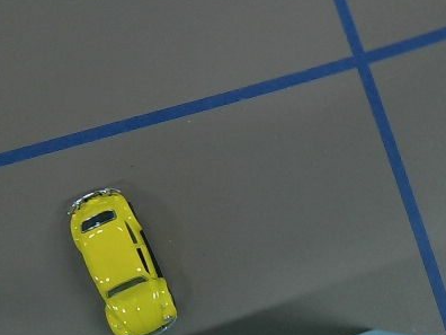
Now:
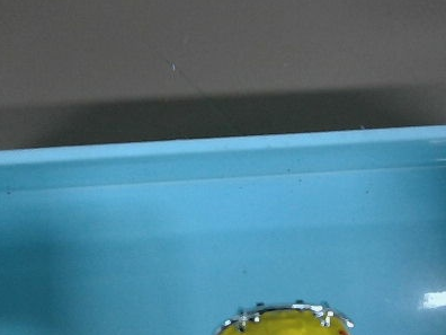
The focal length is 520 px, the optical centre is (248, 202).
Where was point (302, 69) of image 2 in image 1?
[211, 311]
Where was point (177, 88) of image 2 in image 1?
out of view
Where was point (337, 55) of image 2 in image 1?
[232, 295]
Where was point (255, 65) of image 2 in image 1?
[180, 317]
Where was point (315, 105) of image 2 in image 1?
[226, 332]
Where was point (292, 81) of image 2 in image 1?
[207, 321]
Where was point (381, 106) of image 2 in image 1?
[270, 320]
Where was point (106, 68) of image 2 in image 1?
out of view
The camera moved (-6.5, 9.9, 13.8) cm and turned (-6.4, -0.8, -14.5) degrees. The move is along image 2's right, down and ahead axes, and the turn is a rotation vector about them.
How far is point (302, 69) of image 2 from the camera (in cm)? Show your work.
Match in image 1: (211, 311)
Lens distortion: small
With the camera's turn undone = (211, 311) rotated by (6.4, 0.8, 14.5) degrees = (200, 240)
Shift in y = 240 - 69 = 171 px
Pixels from centre = 240 - 202 = 38 px
Depth = (focal length * move down - pixels from centre * move ahead) / shift = (520 * 9.9 - 38 * 13.8) / 171 = (5148 - 524.4) / 171 = 4623.6 / 171 = 27.0 cm
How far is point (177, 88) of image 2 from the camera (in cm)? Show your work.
Match in image 1: out of view, so can't triangulate
Depth: about 26.7 cm
